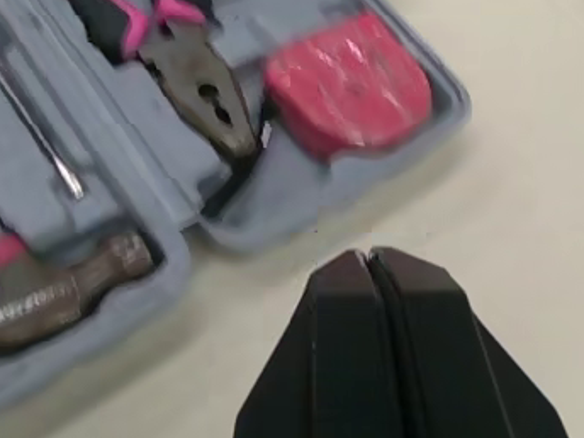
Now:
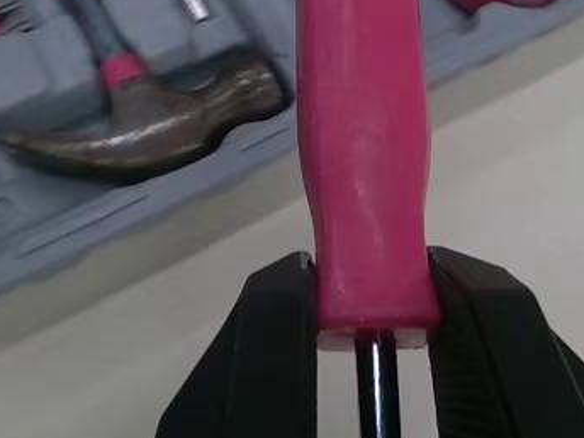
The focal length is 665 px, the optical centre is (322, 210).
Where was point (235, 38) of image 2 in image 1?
[109, 211]
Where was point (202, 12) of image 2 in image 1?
[78, 190]
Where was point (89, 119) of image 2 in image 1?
out of view
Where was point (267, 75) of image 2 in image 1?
[139, 243]
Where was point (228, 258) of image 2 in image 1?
[113, 417]
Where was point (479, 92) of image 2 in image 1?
[340, 232]
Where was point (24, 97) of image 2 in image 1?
out of view
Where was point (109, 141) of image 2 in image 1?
out of view
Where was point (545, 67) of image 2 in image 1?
[398, 203]
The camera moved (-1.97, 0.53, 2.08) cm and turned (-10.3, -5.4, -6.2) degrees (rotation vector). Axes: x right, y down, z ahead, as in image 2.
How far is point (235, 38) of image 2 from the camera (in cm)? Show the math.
Same point in image 1: (109, 211)
Lens distortion: small
Without the rotation = (109, 211) rotated by (10.3, 5.4, 6.2) degrees = (181, 72)
Shift in x = 181 − 235 = -54 px
Pixels from centre = 181 − 322 = -141 px
Depth = (focal length × move right − pixels from centre × move ahead) ÷ shift = (665 × (-1.97) − (-141) × 2.08) ÷ (-54) = (-1310.05 − (-293.28)) ÷ (-54) = -1016.77 ÷ (-54) = 18.8 cm
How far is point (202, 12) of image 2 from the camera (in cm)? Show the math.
Same point in image 1: (78, 190)
Lens distortion: small
Without the rotation = (78, 190) rotated by (10.3, 5.4, 6.2) degrees = (152, 48)
Shift in x = 152 − 202 = -50 px
Pixels from centre = 152 − 322 = -170 px
Depth = (focal length × move right − pixels from centre × move ahead) ÷ shift = (665 × (-1.97) − (-170) × 2.08) ÷ (-50) = (-1310.05 − (-353.6)) ÷ (-50) = -956.45 ÷ (-50) = 19.1 cm
